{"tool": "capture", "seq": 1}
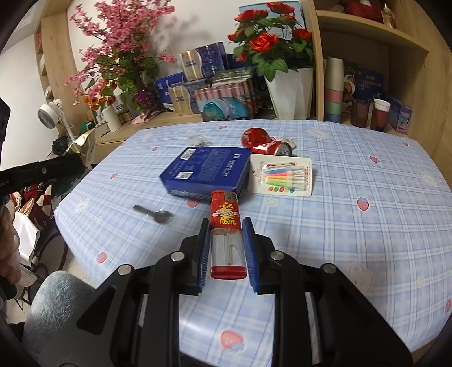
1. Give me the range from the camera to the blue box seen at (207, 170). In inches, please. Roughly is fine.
about 12 in
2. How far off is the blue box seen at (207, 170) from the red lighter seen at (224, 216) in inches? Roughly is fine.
about 7 in
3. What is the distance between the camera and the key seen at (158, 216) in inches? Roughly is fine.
about 12 in
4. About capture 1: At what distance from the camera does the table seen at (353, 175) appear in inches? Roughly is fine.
about 11 in
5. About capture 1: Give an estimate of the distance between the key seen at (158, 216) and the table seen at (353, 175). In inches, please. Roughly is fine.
about 15 in
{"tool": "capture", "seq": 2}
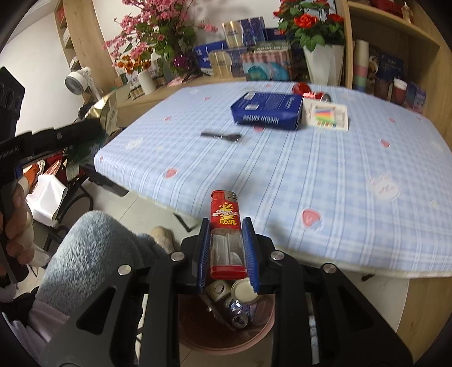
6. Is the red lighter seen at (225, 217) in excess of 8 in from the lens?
no
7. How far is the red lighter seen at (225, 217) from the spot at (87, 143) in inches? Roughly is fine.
about 5 in
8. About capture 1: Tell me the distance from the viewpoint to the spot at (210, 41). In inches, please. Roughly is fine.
about 28 in
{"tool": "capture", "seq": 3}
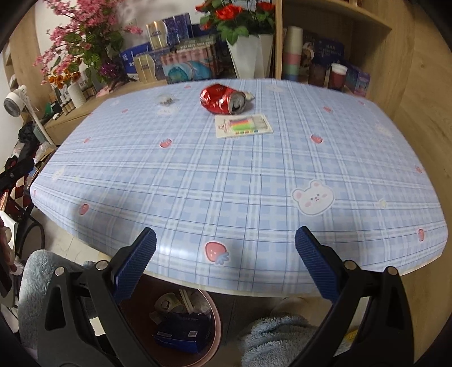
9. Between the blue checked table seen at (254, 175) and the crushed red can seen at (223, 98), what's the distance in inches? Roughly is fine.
about 7 in
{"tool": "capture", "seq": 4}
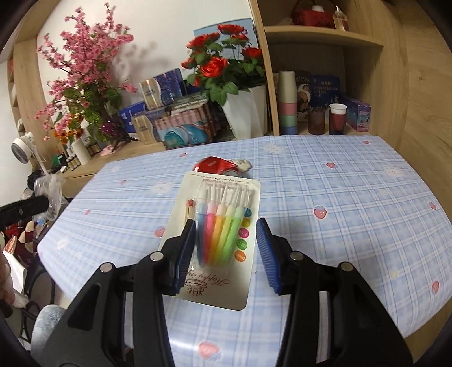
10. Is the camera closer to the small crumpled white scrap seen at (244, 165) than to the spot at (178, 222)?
no
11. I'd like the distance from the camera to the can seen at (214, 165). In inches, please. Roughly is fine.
about 15 in
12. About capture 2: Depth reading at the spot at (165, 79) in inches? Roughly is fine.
about 46 in
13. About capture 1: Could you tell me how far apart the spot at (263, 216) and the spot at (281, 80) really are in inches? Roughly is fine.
about 16 in
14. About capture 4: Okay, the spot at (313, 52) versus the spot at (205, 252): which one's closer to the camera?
the spot at (205, 252)
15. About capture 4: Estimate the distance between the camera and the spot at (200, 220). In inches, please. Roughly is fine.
about 5 in
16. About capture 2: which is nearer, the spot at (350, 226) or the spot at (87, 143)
the spot at (87, 143)
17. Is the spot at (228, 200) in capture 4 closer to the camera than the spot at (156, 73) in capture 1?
yes
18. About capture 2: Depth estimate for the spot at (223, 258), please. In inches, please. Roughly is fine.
about 4 in
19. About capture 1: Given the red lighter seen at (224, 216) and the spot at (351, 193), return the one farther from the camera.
the spot at (351, 193)
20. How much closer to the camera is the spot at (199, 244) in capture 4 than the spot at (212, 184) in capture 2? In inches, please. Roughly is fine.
6 in
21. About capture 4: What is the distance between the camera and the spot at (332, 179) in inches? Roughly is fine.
about 13 in
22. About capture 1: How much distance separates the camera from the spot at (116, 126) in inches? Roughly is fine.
about 42 in
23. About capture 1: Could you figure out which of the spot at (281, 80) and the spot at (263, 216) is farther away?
the spot at (281, 80)
